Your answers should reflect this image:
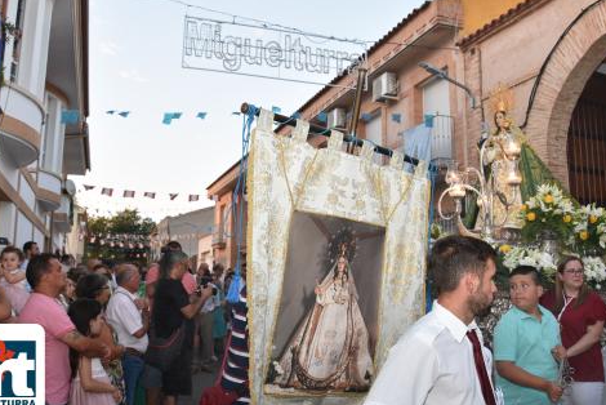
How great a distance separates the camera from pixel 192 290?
25.3ft

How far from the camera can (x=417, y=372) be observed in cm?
202

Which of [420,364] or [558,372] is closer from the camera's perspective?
[420,364]

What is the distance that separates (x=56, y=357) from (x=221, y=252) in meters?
32.7

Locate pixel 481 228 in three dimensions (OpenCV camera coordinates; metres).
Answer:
(2.07, 0.31, 6.87)

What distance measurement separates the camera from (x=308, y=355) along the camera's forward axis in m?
3.32

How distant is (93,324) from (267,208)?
1.90m

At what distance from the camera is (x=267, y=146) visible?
10.5ft

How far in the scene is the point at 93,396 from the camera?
4143 millimetres

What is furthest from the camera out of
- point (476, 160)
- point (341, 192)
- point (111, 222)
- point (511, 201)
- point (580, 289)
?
point (111, 222)

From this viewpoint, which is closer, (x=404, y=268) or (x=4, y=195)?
(x=404, y=268)

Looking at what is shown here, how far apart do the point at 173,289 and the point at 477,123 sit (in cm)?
910

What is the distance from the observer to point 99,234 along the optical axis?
47390 mm

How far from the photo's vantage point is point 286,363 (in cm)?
325

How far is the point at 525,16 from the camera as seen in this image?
11.3 meters

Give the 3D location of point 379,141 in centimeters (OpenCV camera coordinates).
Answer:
(232, -185, 1790)

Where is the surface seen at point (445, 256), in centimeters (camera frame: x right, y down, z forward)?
(57, 21, 238)

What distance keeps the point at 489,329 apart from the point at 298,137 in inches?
117

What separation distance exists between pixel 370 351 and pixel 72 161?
951 inches

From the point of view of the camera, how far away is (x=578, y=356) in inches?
173

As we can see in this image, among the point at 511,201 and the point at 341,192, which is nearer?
the point at 341,192

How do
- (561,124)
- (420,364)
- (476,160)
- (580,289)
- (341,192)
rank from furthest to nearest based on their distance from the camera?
1. (476,160)
2. (561,124)
3. (580,289)
4. (341,192)
5. (420,364)

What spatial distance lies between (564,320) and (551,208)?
159 centimetres
